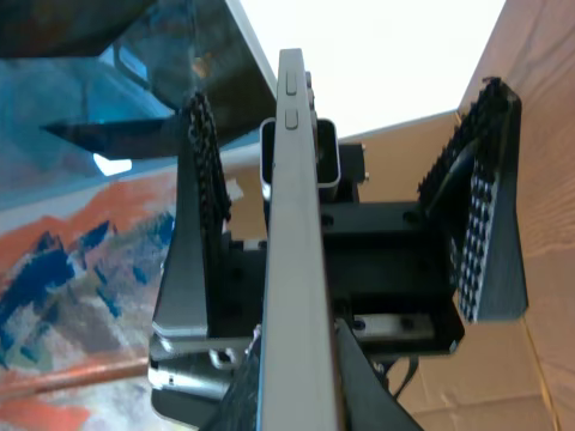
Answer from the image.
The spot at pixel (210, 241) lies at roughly 13 cm from the camera.
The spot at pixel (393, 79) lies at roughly 71 cm from the camera.
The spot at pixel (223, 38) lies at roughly 59 cm from the camera.
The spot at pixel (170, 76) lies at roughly 66 cm from the camera.
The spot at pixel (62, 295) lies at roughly 92 cm from the camera.
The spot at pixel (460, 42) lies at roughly 63 cm from the camera.
